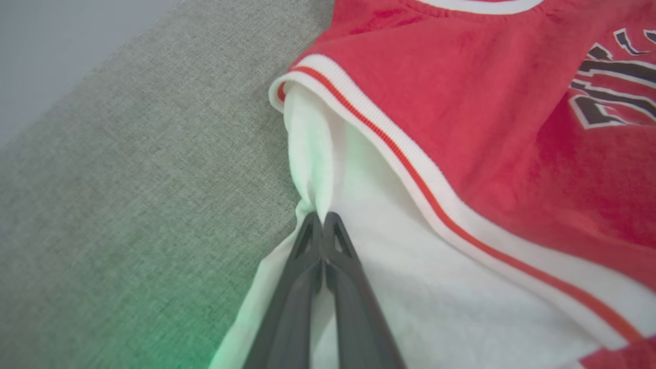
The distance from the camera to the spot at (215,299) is eighty-three millimetres.
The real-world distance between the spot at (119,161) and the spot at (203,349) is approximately seventy-two millimetres.
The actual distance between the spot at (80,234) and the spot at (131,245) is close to eighteen millimetres.
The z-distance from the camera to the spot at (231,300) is eighty-three millimetres.
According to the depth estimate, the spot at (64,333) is seventy-two millimetres from the camera.
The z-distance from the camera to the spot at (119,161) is eighty-eight millimetres.
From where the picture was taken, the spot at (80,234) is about eighty millimetres away.
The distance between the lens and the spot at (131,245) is eighty-two millimetres.
